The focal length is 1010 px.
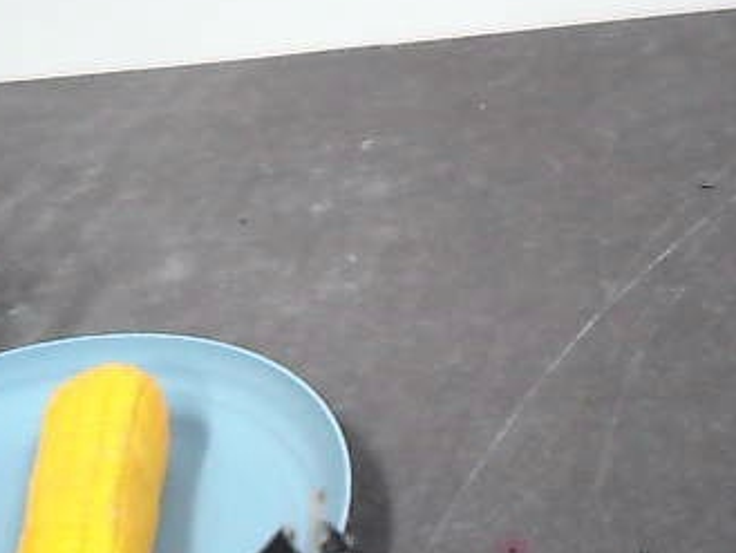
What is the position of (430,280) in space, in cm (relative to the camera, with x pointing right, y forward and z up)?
(2.8, 44.9, -0.2)

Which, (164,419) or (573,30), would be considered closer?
(164,419)

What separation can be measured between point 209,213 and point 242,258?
6.2 cm

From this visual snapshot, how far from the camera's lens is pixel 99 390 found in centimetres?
32.7

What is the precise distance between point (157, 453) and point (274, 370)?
2.23 inches

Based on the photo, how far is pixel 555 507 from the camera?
12.30 inches

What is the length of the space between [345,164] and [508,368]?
228mm

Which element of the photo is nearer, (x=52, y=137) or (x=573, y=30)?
(x=52, y=137)

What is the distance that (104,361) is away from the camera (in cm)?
38.2

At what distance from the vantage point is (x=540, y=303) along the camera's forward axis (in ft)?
1.38

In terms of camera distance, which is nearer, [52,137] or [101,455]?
[101,455]

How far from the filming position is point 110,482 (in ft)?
0.94

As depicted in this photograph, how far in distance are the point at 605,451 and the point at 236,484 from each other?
0.12 meters

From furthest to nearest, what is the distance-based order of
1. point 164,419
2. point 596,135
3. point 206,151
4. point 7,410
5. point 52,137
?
1. point 52,137
2. point 206,151
3. point 596,135
4. point 7,410
5. point 164,419

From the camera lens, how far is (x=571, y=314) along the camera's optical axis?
16.15 inches

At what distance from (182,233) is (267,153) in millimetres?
106

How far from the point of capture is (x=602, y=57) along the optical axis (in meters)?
0.68

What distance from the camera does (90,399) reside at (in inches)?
12.66

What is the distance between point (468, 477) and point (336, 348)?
9.9 cm

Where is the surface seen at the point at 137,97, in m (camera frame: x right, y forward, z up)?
(-0.167, 0.733, 0.129)

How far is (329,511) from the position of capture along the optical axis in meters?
0.30

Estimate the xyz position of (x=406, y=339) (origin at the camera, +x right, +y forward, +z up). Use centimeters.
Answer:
(1.5, 40.7, -2.5)

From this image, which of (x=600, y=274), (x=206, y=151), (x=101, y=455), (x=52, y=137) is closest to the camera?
(x=101, y=455)
